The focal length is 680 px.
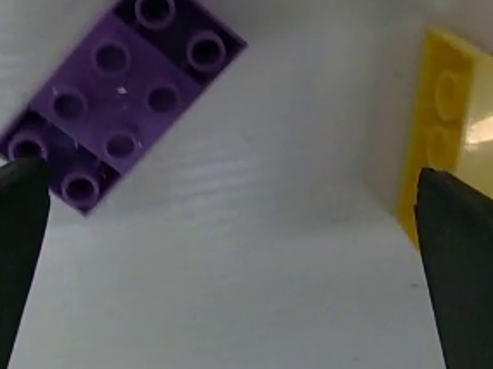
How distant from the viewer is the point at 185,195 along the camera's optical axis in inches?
8.10

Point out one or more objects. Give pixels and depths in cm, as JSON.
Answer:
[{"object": "purple brick", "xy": [118, 87], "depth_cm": 16.7}, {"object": "yellow brick", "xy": [464, 125], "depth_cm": 17.2}]

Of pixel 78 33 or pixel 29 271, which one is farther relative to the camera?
pixel 78 33

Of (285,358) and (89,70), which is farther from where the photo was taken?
(285,358)

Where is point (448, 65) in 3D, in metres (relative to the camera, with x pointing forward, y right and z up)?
(0.178, 0.054, 0.032)

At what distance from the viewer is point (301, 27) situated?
186 mm

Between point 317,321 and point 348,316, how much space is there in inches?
0.42

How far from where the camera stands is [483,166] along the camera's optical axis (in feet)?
0.58

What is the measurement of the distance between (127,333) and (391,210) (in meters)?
0.09

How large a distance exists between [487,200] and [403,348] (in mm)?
134

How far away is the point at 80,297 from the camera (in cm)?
21.8

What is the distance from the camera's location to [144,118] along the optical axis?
0.17 metres

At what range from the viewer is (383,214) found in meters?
0.22

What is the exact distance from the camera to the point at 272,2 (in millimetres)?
182

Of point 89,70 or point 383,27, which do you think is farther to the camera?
point 383,27

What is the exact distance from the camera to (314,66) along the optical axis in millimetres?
192

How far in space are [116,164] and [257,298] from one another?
7.5 cm

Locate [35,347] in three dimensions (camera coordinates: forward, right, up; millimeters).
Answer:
(224, -67, -51)
